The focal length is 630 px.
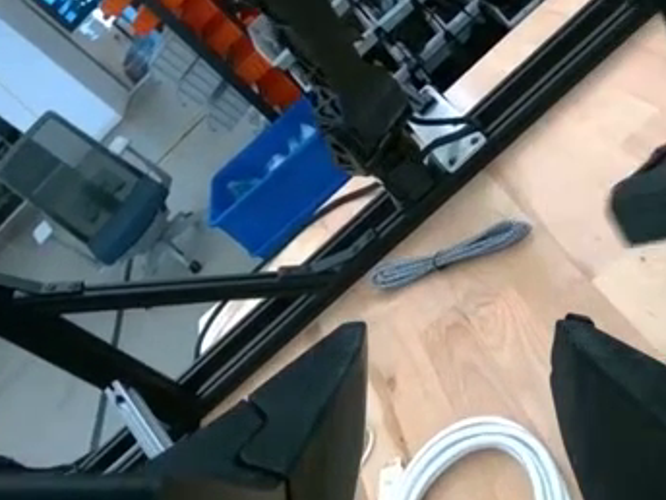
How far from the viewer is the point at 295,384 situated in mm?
79

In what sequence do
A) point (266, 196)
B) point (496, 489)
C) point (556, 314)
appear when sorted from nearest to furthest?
point (496, 489) → point (556, 314) → point (266, 196)

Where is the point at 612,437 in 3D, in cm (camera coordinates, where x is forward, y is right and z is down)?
(7.9, 3.6, 2.4)

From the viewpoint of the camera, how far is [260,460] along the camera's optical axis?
0.06m

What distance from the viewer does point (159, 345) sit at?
306.7cm

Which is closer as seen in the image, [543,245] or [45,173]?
[543,245]

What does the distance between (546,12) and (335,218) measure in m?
0.35

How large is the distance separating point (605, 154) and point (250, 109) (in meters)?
2.37

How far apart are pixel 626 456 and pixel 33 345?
648 mm

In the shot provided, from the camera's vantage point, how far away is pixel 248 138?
2.84 metres

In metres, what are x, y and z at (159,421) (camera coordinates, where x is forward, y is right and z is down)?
(0.701, -0.184, 0.185)

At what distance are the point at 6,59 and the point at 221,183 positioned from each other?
3461mm

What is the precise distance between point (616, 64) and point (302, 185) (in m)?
1.77

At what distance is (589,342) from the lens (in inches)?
3.53

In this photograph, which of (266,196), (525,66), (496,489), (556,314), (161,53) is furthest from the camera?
(161,53)

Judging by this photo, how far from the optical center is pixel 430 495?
1.456 ft

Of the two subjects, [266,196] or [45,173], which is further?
[45,173]

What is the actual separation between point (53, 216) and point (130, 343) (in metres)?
0.75

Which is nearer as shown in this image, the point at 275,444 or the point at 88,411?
the point at 275,444

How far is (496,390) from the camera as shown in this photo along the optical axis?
455 millimetres

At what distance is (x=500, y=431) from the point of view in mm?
416

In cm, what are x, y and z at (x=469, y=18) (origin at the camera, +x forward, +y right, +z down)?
(217.0, 48.7, -82.1)

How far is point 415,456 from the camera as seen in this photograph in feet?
1.55
